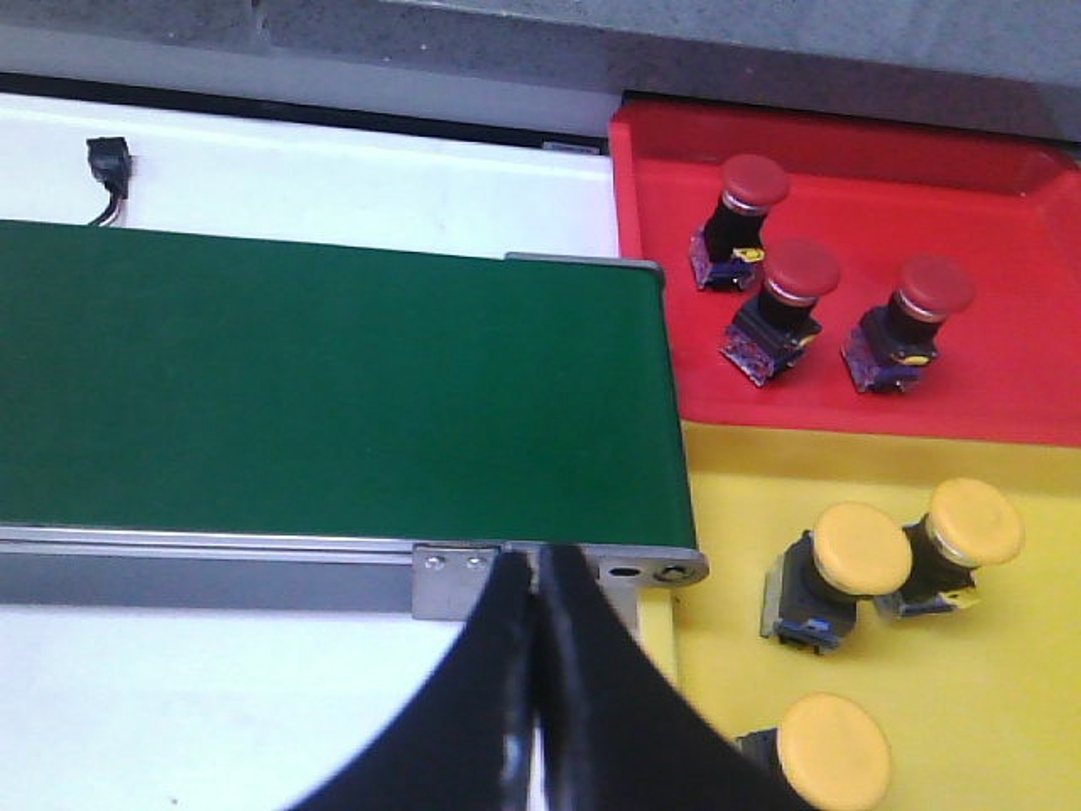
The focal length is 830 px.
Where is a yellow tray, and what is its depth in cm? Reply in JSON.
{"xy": [970, 691], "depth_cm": 36.6}
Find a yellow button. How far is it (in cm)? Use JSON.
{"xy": [831, 744], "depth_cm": 27.2}
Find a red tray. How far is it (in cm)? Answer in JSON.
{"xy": [887, 193], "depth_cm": 56.8}
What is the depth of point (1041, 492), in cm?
43.4
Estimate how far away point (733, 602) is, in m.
0.38
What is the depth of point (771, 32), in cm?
49.7
